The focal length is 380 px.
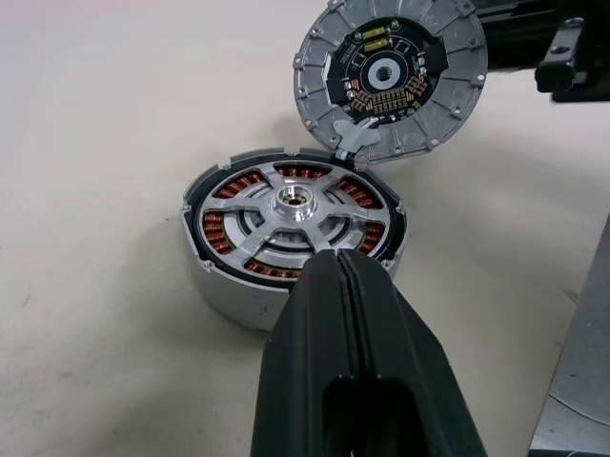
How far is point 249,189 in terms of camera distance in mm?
161

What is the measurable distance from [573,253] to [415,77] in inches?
4.96

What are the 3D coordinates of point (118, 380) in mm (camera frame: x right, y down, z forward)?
(-64, 51, 127)

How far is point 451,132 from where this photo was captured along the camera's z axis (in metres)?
0.157

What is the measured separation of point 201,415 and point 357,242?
0.083m

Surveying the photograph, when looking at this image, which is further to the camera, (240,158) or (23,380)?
(240,158)

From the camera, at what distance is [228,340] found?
143 mm

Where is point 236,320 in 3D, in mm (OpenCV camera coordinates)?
(-26, 34, 145)

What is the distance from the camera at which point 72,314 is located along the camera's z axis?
141 millimetres

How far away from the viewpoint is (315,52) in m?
0.166

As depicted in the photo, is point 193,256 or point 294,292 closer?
point 294,292

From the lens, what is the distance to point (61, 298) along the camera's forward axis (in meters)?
0.144

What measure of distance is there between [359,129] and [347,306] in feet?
0.409

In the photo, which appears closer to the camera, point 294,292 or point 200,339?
point 294,292

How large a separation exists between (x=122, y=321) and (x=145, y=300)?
1.1 centimetres

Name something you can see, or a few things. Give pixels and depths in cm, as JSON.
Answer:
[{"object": "glossy silver spoked rotor", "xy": [291, 214], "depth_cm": 14.9}]

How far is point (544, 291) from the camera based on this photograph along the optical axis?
0.173 metres

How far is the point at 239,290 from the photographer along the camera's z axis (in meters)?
0.128
